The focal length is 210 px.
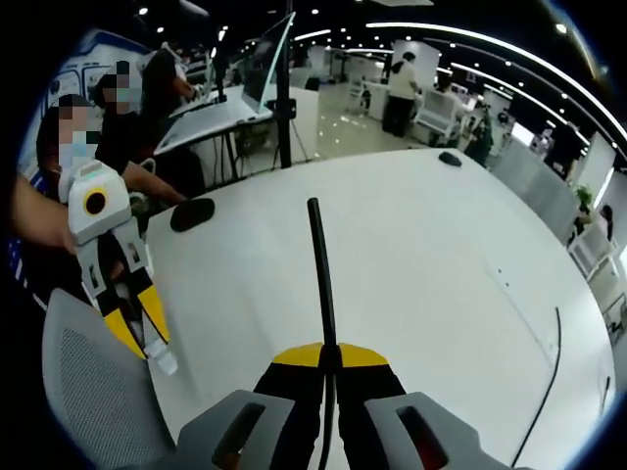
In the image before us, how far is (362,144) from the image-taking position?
2603mm

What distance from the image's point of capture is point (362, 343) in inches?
9.00

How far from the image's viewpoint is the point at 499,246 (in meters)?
0.359

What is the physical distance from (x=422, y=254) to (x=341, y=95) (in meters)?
5.240

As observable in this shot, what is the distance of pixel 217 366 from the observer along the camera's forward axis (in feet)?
0.630

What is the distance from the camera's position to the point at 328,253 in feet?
1.046

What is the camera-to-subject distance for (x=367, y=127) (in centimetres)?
311.9

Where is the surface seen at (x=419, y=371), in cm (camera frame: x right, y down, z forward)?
(12.1, 16.0, 20.1)

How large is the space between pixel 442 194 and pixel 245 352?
547 millimetres

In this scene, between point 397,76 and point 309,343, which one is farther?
point 397,76

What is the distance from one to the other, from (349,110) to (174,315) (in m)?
4.757

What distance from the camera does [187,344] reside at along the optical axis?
7.99 inches

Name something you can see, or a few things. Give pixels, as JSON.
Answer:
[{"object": "cable", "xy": [320, 264]}]

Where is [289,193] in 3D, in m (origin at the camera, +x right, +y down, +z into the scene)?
(-0.068, -0.103, 0.416)

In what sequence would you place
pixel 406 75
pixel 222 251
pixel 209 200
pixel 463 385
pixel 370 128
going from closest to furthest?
pixel 463 385
pixel 222 251
pixel 209 200
pixel 406 75
pixel 370 128

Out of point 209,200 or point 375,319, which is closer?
point 375,319

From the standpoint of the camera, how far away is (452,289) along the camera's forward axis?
0.283m

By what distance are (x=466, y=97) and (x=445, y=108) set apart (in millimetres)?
1065
